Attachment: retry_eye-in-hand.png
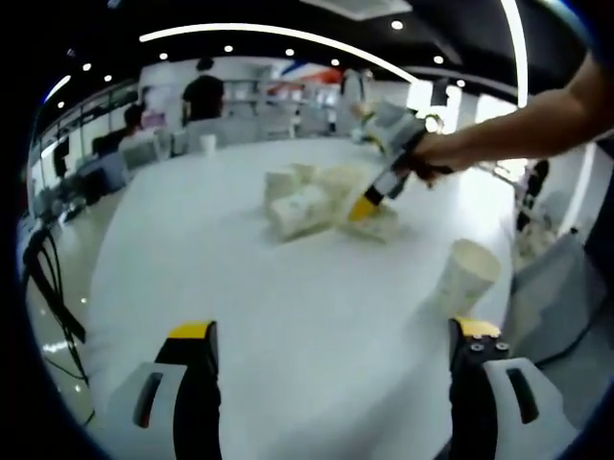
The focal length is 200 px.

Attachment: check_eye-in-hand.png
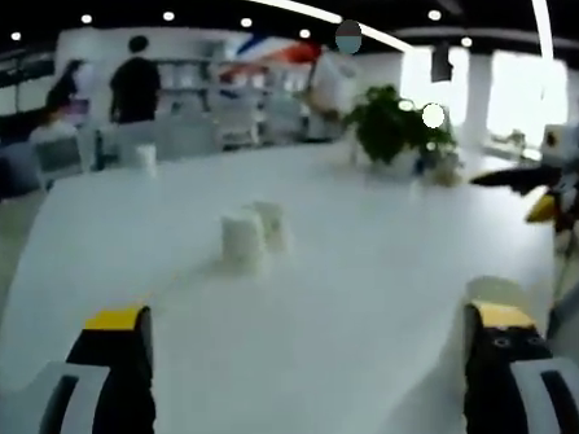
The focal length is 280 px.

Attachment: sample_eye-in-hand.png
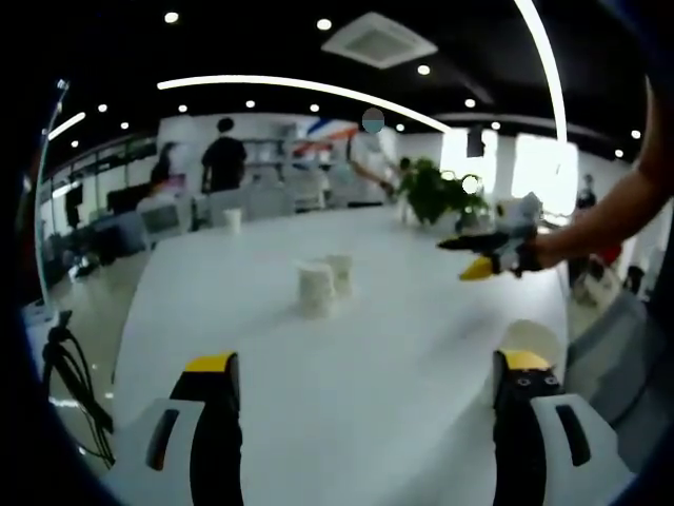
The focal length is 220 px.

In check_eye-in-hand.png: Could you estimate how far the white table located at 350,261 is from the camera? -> about 42.9 cm
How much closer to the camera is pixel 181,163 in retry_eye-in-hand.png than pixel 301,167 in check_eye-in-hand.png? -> 32.4 cm
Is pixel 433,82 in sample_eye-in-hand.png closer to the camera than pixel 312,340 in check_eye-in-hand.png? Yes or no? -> no
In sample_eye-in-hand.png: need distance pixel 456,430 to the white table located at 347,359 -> about 17.1 cm
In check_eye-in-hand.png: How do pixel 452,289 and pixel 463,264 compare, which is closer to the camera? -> pixel 452,289
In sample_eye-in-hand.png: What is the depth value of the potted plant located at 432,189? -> about 79.0 cm
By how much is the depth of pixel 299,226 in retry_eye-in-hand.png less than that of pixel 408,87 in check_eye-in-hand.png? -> 460.0 cm
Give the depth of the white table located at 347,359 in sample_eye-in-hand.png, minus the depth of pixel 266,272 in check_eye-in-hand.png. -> -11.0 cm
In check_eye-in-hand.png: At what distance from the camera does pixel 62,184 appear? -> about 71.2 cm
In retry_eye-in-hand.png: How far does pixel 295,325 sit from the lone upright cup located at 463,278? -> about 17.5 cm
